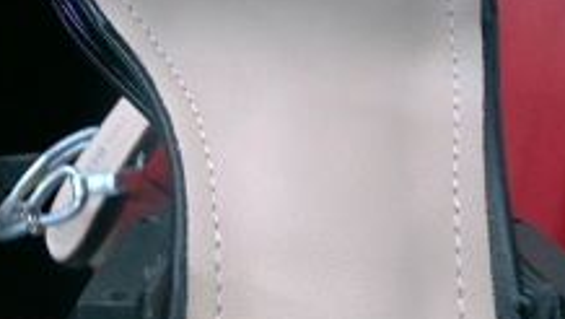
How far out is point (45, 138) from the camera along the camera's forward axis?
4.270 feet

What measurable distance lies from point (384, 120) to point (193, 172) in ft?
0.094

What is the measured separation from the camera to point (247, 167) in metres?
0.081

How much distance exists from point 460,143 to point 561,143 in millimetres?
112

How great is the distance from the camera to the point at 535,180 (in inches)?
6.96

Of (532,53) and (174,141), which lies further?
(532,53)

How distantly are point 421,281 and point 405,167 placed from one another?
0.055 feet

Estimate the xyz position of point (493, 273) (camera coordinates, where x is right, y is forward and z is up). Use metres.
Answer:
(0.027, 0.072, -0.015)

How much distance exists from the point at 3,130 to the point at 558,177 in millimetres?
1280

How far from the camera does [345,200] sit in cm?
8.0

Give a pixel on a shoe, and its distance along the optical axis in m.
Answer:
(338, 200), 0.080 m

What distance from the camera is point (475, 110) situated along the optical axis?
8.3cm

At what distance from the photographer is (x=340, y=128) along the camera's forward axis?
3.26 inches

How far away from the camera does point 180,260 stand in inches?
2.91

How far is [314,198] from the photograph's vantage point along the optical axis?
8.0 centimetres

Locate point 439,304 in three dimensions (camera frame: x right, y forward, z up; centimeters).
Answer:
(2.0, 7.1, -1.9)

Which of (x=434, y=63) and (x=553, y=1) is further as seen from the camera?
(x=553, y=1)
